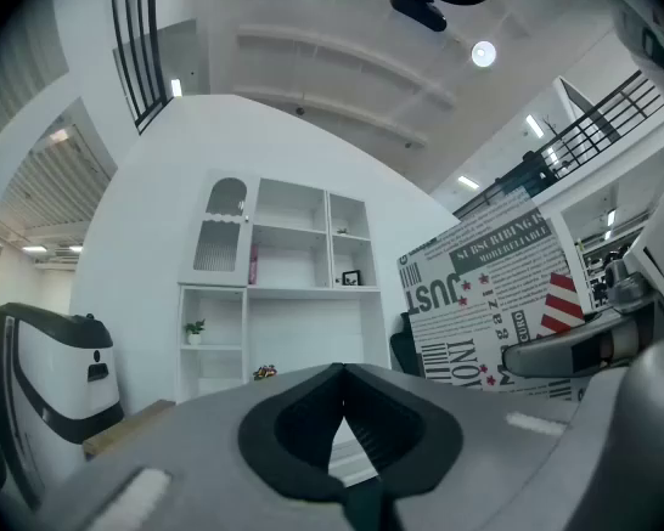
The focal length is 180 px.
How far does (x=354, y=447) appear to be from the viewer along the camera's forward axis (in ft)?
2.62

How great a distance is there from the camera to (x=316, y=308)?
3.573 ft

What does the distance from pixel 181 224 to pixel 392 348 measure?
62.53 inches

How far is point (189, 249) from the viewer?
0.70 metres

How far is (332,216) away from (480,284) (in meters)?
1.27

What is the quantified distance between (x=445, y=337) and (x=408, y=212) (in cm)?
180.7

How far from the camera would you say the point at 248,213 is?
2.824 feet

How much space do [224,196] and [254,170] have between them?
623mm

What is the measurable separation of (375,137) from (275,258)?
453.5 centimetres

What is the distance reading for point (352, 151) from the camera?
6.043 ft

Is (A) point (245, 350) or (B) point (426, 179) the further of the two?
(B) point (426, 179)

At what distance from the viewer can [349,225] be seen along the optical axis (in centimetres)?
137.8

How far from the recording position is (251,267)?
0.87 meters

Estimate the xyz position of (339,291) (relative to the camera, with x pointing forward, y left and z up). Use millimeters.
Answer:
(923, -40, -130)

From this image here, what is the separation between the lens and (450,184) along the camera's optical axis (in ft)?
14.46

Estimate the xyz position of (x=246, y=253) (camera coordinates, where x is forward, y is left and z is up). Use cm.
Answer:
(79.0, 38.6, 5.8)

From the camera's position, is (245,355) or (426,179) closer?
(245,355)

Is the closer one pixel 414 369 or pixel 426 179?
pixel 414 369

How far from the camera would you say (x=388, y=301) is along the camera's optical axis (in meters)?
1.26

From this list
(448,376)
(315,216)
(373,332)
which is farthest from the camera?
(315,216)

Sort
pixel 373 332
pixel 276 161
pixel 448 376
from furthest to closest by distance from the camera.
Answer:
pixel 276 161 → pixel 373 332 → pixel 448 376

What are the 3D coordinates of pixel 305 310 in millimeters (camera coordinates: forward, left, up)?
(1063, 156, -267)

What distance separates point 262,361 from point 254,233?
69.2 cm
